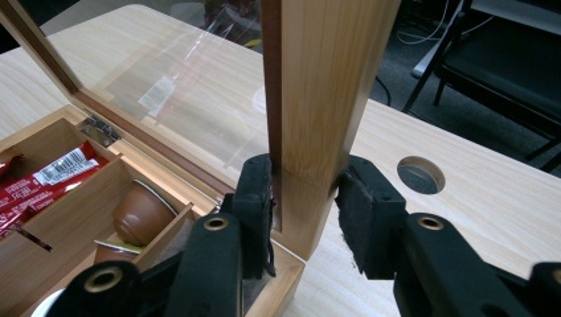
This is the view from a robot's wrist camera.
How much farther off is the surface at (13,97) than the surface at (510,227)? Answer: 7.3 cm
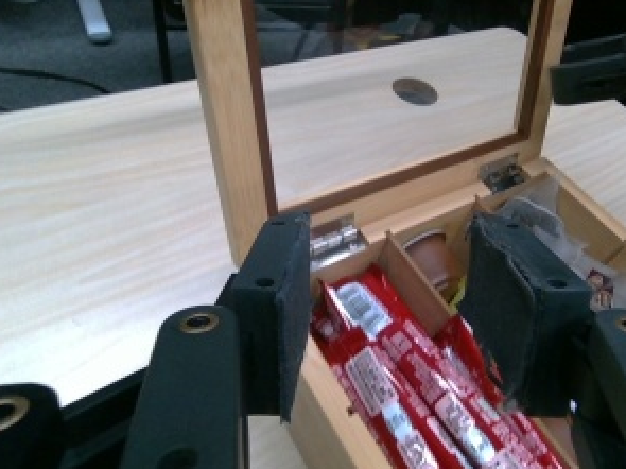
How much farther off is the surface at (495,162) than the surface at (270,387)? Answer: 21.1 cm
